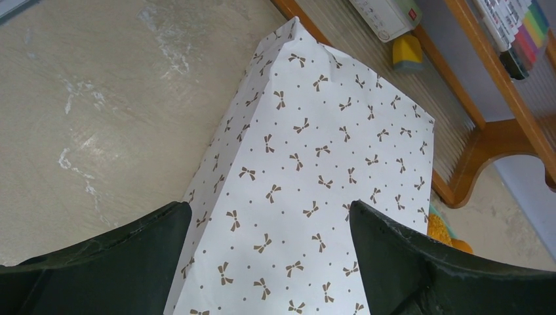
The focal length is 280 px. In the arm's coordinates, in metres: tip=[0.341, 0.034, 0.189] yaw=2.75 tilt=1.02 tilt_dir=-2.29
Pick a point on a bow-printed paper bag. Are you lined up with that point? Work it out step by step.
Bow-printed paper bag: pixel (321, 144)
Going straight down, the gripper lands at: (217, 199)
Error right in the picture: about 0.108 m
Error up in the picture: about 0.054 m
Picture right, in the arm's axes = (cos(yaw), sin(yaw)) = (cos(2.75), sin(2.75)) = (-0.924, 0.382)
Picture up, in the arm's axes = (-sin(yaw), cos(yaw)) = (-0.382, -0.924)
Move = error right * picture right + error up * picture up = 0.108 * (-0.924, 0.382) + 0.054 * (-0.382, -0.924) = (-0.120, -0.009) m
New position = tip + move = (0.341, 0.034) + (-0.120, -0.009) = (0.221, 0.025) m
Length of the move = sqrt((-0.120)^2 + (-0.009)^2) = 0.120 m
Lined up (within 0.02 m)? 0.120 >= 0.02, so no
